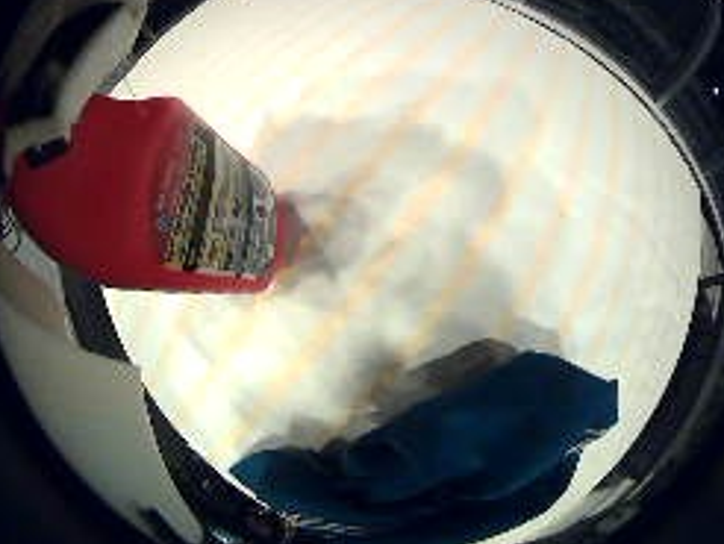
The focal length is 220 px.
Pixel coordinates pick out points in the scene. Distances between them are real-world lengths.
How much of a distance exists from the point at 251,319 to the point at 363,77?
30.6cm

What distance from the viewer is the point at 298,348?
0.204m

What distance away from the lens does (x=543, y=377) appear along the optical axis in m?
0.113

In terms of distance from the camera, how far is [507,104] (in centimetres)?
18.4

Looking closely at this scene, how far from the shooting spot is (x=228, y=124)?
0.741ft

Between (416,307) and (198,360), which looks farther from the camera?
(198,360)

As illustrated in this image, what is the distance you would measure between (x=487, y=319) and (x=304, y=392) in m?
0.177

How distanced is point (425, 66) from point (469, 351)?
330 millimetres

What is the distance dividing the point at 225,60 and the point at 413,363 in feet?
1.770

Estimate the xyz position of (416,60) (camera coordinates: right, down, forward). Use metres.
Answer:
(0.071, -0.273, 0.199)

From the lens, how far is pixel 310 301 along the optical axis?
0.668 feet

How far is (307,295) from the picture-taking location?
0.204m

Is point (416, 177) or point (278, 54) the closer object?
point (416, 177)

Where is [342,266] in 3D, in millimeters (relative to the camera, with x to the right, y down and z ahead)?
(-17, -5, 201)

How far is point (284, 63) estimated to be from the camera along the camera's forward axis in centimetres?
22.2

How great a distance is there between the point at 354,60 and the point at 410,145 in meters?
0.166

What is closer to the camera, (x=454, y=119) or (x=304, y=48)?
(x=454, y=119)

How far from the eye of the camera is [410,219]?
0.640 ft

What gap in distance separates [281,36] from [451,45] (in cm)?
29.8

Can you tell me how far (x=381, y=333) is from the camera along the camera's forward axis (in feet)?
0.643

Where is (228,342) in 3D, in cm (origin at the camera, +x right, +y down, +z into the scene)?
(-13.6, 8.0, 21.4)
